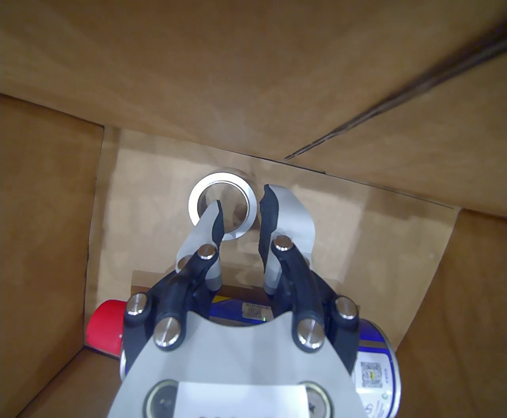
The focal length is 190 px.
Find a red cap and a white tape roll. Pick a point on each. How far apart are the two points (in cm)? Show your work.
Red cap: at (103, 327), depth: about 11.5 cm
White tape roll: at (206, 185), depth: about 13.6 cm
Difference across the image: about 11.3 cm
Depth difference = 13.6 - 11.5 = 2.1 cm
Straight-line distance = sqrt(difference across the image^2 + depth difference^2) = sqrt(11.3^2 + 2.1^2) = 11.5 cm
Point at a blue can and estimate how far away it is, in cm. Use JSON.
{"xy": [375, 356], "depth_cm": 10.1}
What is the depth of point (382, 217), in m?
0.14
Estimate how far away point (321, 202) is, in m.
0.14
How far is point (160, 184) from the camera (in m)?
0.15
